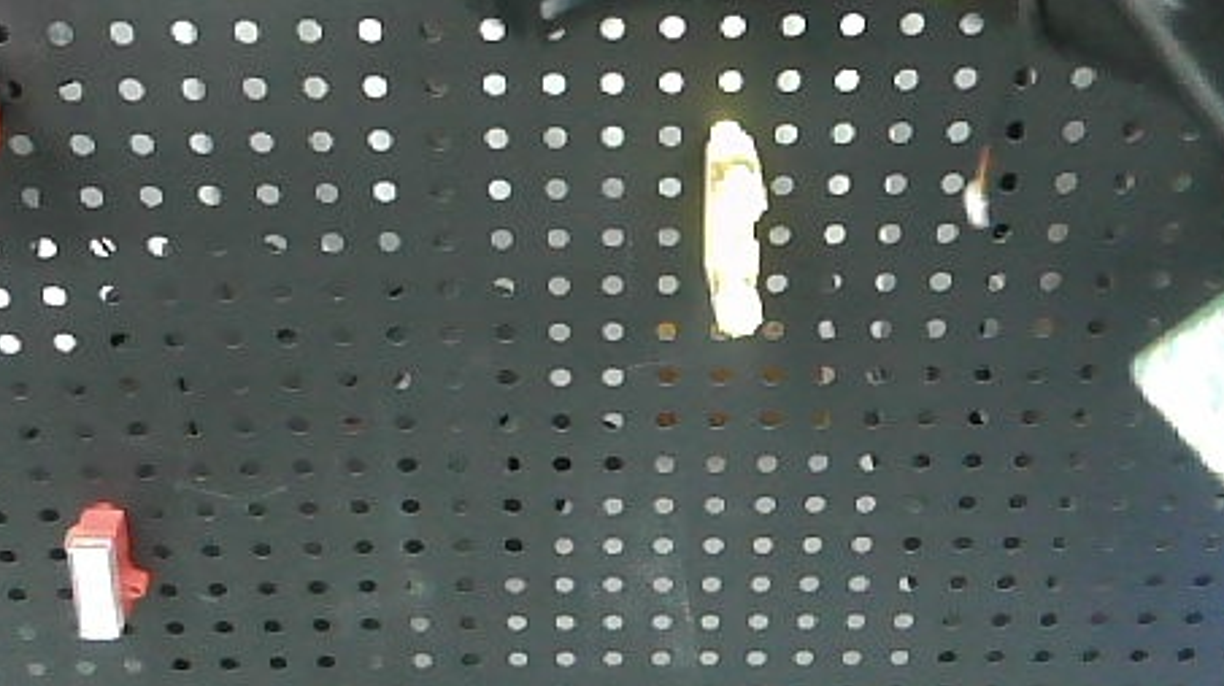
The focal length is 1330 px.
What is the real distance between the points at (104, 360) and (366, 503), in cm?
9.0
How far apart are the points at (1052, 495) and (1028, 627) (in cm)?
5.3
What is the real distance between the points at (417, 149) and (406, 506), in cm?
12.2
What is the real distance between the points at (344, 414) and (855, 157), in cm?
16.9
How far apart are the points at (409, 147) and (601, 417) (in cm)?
10.4
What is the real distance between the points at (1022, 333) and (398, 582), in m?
0.211
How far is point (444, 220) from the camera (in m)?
0.373
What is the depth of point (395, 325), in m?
0.387
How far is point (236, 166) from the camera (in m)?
0.361
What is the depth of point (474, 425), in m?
0.404
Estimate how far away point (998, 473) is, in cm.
41.4
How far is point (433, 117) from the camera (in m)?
0.359
